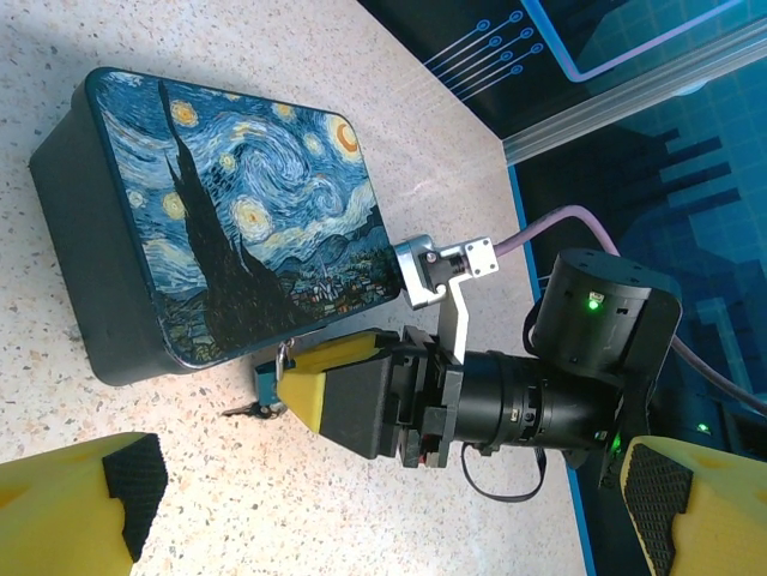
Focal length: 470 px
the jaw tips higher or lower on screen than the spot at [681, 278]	lower
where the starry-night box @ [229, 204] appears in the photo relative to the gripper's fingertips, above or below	above
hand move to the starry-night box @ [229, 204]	7.6 cm to the left, 0.8 cm up, 14.3 cm forward
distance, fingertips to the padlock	21.1 cm
